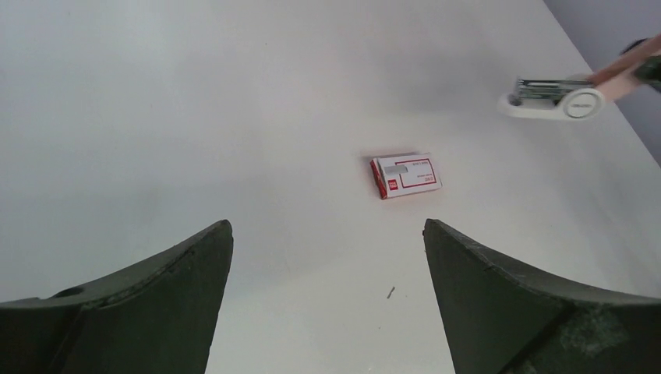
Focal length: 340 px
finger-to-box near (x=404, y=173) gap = 188 mm.
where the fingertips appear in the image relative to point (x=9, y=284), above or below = Above.
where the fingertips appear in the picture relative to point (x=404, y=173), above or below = Below.
